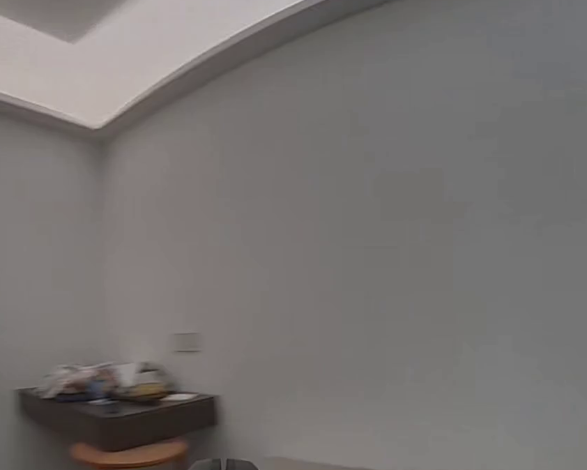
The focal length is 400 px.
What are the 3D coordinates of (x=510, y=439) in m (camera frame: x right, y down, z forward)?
(0.720, 0.610, 1.038)

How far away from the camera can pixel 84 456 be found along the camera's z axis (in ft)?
3.605

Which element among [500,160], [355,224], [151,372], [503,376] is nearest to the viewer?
[503,376]

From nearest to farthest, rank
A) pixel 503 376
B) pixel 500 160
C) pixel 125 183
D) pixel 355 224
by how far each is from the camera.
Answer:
pixel 503 376
pixel 500 160
pixel 355 224
pixel 125 183

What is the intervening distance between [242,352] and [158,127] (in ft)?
4.488

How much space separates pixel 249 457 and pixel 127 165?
1799mm

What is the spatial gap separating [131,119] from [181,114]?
0.441 metres

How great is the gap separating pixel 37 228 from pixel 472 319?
221.6cm

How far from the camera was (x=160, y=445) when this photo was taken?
1.303 m

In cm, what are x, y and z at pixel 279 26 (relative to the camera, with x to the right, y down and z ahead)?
(-3.5, -95.5, 167.0)

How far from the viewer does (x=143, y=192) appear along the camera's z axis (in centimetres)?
214.2

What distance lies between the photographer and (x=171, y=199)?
200.7 centimetres

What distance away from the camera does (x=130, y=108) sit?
2149mm

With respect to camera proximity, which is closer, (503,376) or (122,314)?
(503,376)

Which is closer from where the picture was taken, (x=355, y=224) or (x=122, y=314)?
(x=355, y=224)

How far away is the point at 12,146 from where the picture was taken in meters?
1.912

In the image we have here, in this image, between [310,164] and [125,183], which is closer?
[310,164]

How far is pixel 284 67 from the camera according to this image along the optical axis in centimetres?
175.0

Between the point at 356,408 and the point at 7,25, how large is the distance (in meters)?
2.533

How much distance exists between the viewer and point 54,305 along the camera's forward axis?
1.964 metres

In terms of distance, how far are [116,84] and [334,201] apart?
5.747ft

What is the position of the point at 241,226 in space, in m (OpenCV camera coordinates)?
(-0.226, -0.040, 1.732)

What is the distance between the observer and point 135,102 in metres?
2.103
